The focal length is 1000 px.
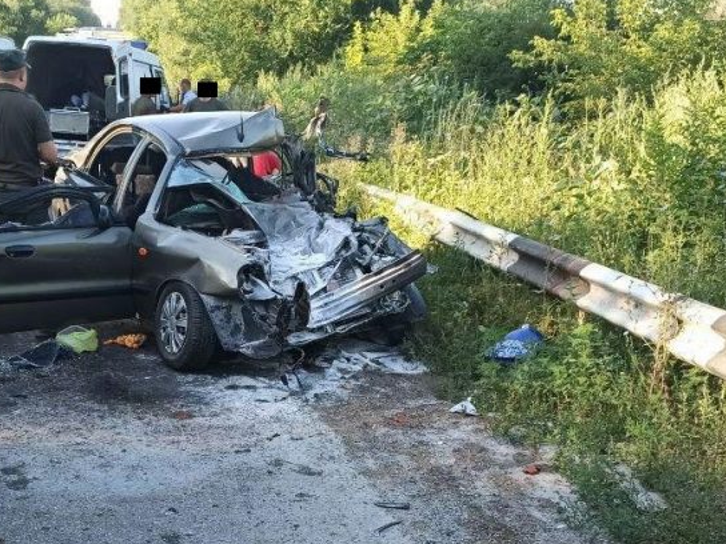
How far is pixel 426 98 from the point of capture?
1515 centimetres

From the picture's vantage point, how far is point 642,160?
7.58 metres

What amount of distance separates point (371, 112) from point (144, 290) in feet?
31.2

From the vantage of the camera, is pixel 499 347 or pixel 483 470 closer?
pixel 483 470

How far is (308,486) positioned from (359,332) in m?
2.52

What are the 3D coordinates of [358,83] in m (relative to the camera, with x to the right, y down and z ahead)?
(-0.10, -3.75, 19.68)

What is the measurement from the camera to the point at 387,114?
15.2 meters

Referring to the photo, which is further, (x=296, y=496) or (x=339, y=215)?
(x=339, y=215)

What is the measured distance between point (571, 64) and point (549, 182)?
17.2 feet

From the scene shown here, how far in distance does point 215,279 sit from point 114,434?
134cm

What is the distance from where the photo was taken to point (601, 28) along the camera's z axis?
1347cm

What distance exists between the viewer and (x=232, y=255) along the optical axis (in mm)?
6119

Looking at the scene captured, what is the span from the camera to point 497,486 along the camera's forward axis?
15.4ft

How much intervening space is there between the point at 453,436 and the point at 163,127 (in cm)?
338

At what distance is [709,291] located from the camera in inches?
235

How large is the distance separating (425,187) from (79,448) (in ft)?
22.7

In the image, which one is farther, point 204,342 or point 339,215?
point 339,215

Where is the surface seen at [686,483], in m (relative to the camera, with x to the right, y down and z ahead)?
(1.43, 0.93, 4.54)

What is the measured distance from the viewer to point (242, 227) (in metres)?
7.03

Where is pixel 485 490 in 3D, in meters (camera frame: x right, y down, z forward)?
(0.56, 1.00, 4.64)

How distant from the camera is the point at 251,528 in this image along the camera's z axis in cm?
406

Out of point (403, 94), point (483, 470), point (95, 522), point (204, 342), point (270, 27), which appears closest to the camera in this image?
point (95, 522)

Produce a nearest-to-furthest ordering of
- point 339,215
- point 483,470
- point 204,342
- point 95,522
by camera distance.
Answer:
point 95,522, point 483,470, point 204,342, point 339,215
